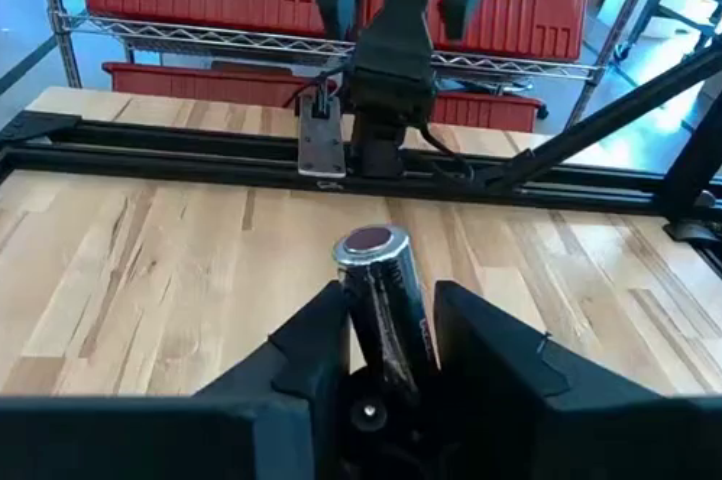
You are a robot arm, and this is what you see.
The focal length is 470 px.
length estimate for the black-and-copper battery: 3.4cm
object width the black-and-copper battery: 1.4cm
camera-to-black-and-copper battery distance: 8.7cm
